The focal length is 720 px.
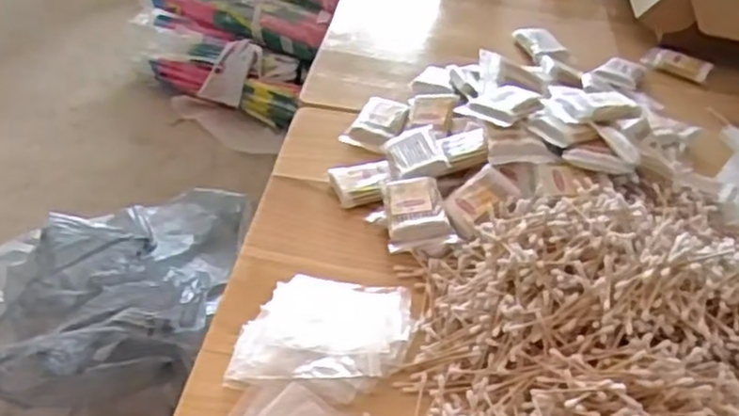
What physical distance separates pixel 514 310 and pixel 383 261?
6.29 inches

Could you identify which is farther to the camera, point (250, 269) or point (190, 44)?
point (190, 44)

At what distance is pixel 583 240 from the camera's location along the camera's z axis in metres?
0.589

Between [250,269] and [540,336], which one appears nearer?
[540,336]

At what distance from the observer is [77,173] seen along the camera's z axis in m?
1.482

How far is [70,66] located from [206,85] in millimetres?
464

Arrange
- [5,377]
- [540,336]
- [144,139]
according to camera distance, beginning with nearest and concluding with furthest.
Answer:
[540,336] → [5,377] → [144,139]

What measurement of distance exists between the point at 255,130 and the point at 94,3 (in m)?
0.791

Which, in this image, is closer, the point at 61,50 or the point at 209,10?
the point at 209,10

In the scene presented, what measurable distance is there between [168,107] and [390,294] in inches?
48.15

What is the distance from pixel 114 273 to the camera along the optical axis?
41.57 inches

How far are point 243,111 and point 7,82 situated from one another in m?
0.676

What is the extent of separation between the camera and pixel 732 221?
2.317 ft

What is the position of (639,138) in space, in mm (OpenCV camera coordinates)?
(278, -71, 738)

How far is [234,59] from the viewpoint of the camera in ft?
5.344

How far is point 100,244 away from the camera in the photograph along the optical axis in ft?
3.432

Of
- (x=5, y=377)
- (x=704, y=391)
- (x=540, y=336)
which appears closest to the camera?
(x=704, y=391)

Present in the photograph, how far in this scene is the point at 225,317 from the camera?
629 millimetres

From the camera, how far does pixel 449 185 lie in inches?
29.47

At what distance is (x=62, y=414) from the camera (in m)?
0.988

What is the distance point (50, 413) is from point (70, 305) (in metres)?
0.152

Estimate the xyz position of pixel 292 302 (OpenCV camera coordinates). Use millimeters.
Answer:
(-65, 80, 610)

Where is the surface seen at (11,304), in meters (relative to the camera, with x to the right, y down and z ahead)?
(-0.519, 0.140, 1.042)
